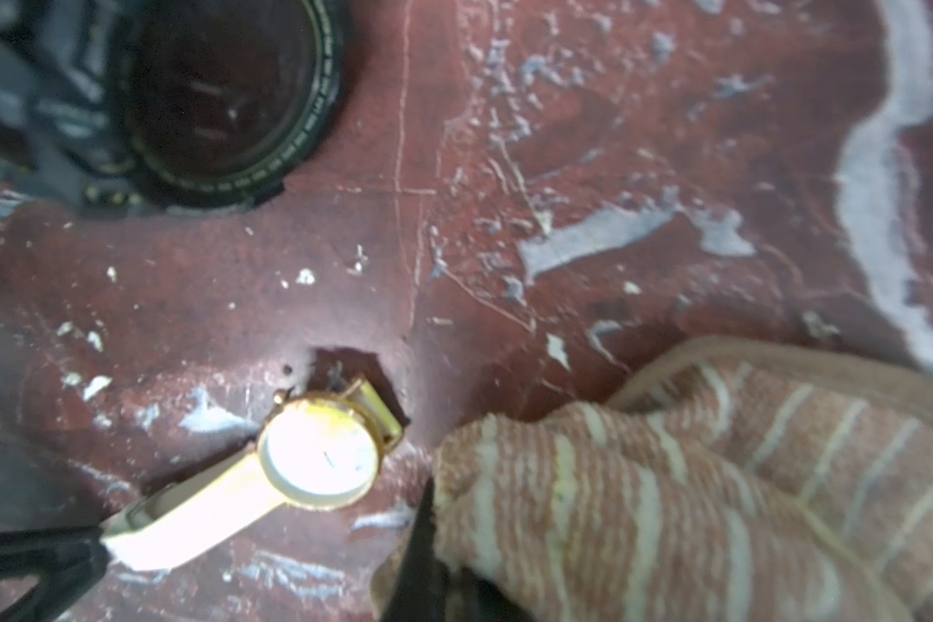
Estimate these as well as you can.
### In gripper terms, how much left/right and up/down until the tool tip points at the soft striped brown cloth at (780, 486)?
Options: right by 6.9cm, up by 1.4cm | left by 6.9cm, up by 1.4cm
right by 6.9cm, up by 1.4cm

